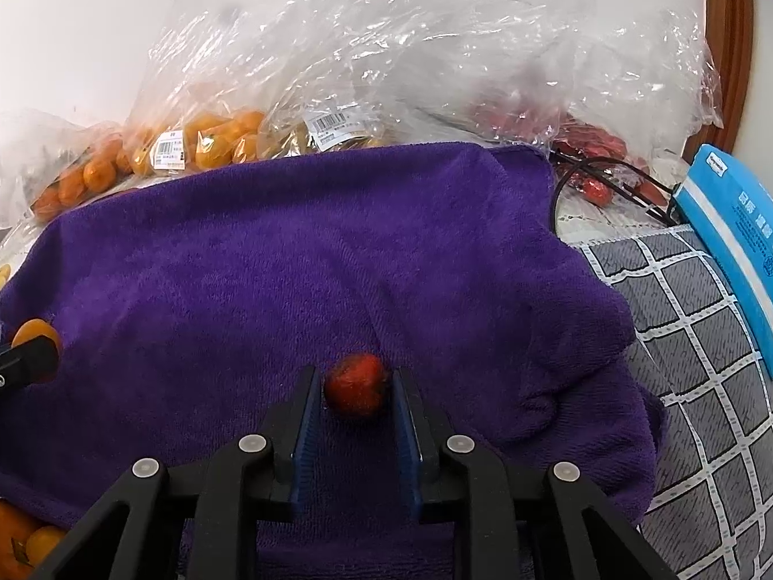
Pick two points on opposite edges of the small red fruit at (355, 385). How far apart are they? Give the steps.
Physical span: about 2.2 cm
Edge pixels: (353, 418), (357, 353)
Span in pixels = sqrt((357 - 353)^2 + (418 - 353)^2) = 65 px
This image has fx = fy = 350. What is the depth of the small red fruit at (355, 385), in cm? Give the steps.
Distance = focal length * physical span / span in pixels = 350 * 2.2 / 65 = 11.8 cm
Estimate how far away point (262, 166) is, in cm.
20.4
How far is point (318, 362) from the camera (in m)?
0.142
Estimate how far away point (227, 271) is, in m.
0.186
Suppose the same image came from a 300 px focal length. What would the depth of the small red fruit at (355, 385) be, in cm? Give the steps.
Distance = focal length * physical span / span in pixels = 300 * 2.2 / 65 = 10.2 cm
